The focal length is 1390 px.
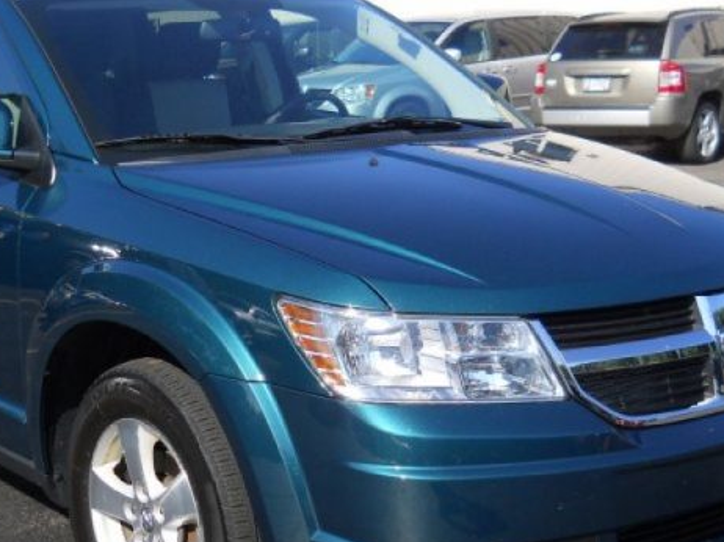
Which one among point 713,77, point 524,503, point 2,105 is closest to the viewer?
point 524,503

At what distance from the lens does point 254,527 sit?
3.10 meters

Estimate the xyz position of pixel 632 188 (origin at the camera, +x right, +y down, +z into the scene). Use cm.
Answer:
(71, -22, 374)

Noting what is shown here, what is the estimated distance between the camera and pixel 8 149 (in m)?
3.84

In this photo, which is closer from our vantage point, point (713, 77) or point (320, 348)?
point (320, 348)

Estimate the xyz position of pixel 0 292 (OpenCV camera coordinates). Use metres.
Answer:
(-1.02, 0.06, 3.88)

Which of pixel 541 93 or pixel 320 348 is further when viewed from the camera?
pixel 541 93

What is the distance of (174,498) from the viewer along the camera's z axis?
10.9 feet

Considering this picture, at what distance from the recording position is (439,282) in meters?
3.00

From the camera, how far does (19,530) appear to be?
4.44m

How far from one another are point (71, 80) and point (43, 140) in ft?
0.71

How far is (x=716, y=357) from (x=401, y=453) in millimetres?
808

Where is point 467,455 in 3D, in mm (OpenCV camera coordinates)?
(217, 379, 2887)

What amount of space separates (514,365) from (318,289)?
45 centimetres

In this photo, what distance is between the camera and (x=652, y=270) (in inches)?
125

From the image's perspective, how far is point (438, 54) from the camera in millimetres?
5106

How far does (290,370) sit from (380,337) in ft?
0.68

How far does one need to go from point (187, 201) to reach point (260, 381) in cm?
61

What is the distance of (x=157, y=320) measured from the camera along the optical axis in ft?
10.7

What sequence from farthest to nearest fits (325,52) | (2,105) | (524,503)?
(325,52)
(2,105)
(524,503)

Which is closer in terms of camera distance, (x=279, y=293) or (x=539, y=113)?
(x=279, y=293)

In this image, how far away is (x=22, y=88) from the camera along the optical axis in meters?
3.98

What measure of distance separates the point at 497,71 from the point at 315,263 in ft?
46.8
